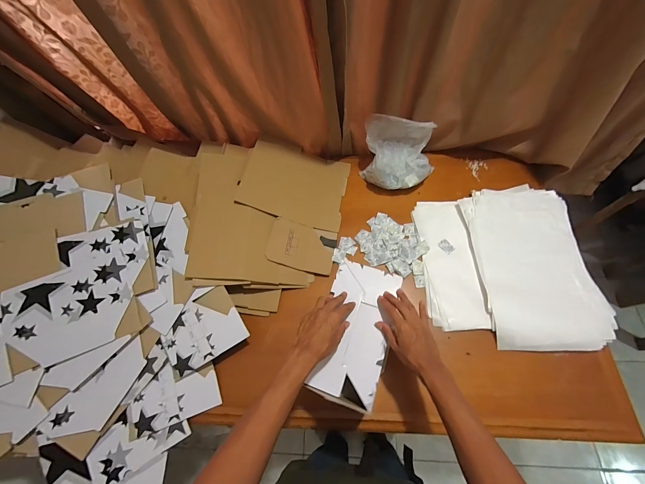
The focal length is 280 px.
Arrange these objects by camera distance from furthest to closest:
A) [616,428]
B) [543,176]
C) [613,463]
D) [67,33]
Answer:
[613,463]
[543,176]
[67,33]
[616,428]

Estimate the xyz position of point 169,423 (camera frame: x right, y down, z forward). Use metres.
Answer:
(-0.350, 0.415, 0.633)

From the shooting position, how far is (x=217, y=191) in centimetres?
77.7

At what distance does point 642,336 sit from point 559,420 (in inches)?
48.35

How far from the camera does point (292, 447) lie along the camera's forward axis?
1230 millimetres

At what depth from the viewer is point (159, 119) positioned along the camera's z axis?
0.975 m

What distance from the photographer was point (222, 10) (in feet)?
1.798

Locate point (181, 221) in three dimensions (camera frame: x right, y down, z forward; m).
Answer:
(-0.382, -0.056, 0.751)

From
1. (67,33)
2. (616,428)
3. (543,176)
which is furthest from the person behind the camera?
(543,176)

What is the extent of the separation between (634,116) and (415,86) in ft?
1.808

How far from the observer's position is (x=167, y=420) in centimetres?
63.3

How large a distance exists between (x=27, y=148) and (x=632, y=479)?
8.212 ft

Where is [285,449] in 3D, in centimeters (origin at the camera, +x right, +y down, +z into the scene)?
(-16.2, 91.1, 121.1)

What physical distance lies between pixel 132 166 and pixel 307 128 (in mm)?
536

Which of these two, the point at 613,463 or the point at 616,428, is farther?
the point at 613,463

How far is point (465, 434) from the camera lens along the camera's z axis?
402 millimetres

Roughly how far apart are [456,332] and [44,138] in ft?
4.394

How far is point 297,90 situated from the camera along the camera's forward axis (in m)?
0.716

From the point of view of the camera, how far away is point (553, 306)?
65.6 cm

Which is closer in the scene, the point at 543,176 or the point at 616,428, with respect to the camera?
the point at 616,428

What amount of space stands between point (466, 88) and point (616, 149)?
490 mm

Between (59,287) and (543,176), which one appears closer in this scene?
(59,287)

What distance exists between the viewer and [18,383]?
2.033ft
